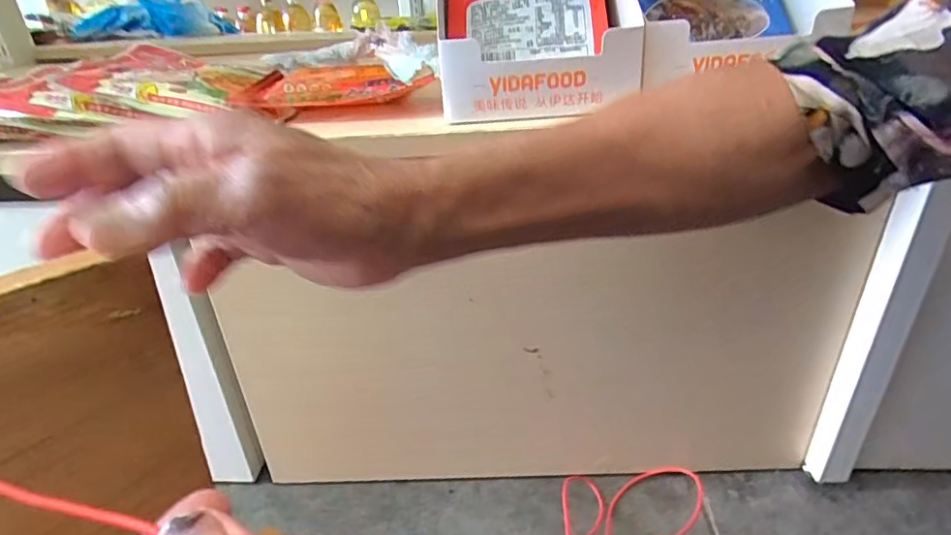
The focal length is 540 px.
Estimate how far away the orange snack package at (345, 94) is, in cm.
39.0
